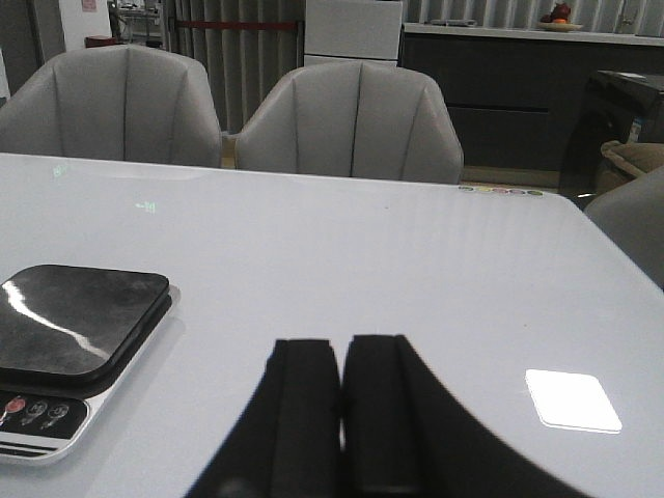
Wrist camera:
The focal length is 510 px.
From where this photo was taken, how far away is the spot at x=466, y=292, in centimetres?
53.6 centimetres
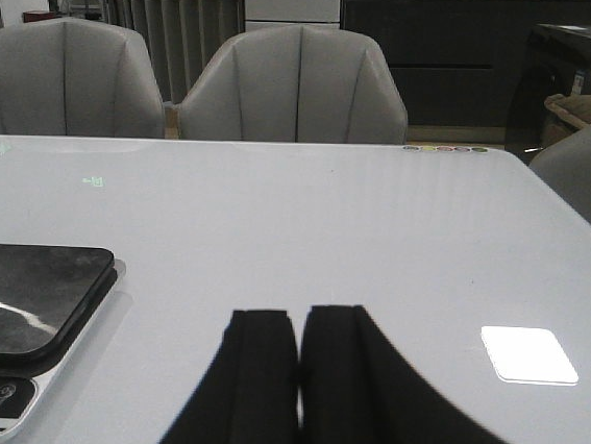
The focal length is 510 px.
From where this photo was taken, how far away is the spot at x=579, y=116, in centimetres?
146.5 centimetres
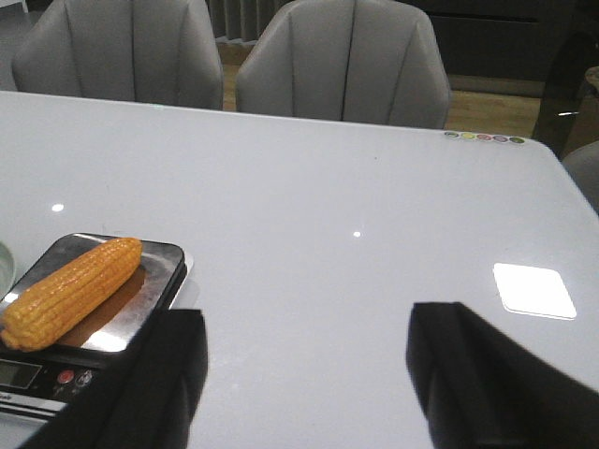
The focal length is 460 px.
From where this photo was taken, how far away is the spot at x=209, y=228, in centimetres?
56.7 centimetres
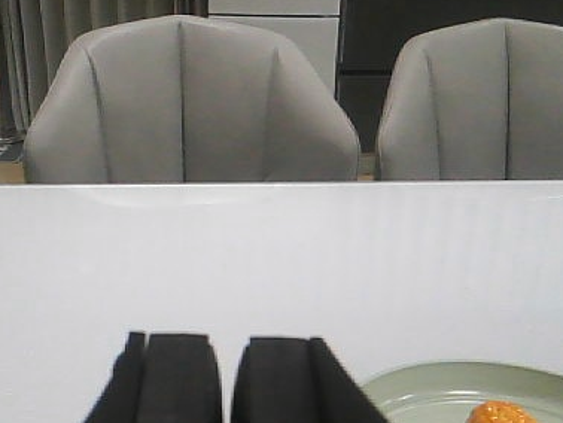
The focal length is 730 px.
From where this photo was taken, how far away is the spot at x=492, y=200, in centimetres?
84.6 centimetres
